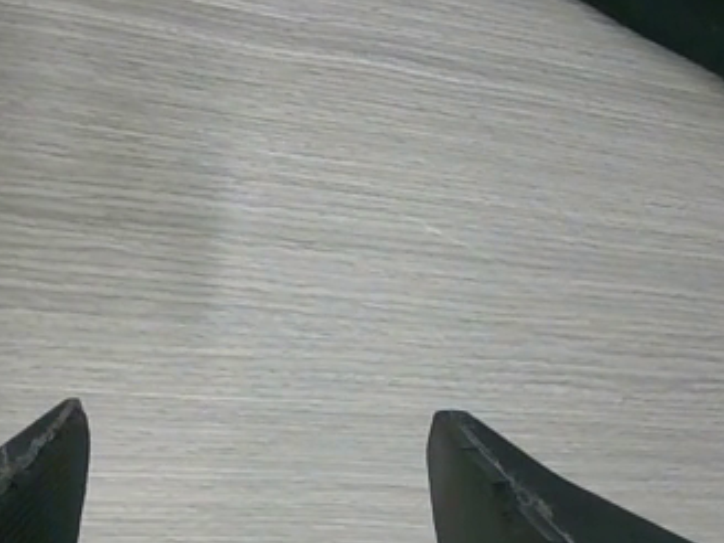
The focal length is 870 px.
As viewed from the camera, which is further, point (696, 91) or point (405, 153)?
point (696, 91)

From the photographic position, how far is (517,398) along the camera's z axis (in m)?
0.333

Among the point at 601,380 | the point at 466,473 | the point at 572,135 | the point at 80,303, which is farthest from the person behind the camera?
the point at 601,380

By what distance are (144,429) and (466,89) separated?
0.523ft

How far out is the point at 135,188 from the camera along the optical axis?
0.271 m

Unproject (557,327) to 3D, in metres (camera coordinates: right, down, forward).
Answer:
(0.073, 0.021, 0.333)

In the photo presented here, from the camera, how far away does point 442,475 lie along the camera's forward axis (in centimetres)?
13.8

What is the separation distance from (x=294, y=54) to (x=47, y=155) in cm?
8.4

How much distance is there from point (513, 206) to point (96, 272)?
14.8 cm

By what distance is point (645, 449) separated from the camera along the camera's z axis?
358 mm

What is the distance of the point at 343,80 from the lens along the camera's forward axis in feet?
0.945

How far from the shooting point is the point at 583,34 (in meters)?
0.314

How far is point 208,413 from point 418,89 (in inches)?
5.15

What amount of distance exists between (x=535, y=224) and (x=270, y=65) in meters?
0.112

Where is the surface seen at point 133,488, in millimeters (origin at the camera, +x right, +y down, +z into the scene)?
(-78, 75, 289)

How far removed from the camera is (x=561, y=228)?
1.068 ft

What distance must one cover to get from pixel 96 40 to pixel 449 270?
0.142 meters

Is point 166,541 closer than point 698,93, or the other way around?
point 166,541

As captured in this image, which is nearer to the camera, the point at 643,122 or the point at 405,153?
the point at 405,153

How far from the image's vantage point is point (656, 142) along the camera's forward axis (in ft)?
1.089

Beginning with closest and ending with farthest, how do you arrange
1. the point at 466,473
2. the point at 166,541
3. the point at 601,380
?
the point at 466,473 → the point at 166,541 → the point at 601,380

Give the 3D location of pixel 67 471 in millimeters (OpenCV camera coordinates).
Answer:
(-45, 30, 126)

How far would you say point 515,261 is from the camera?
0.322 m
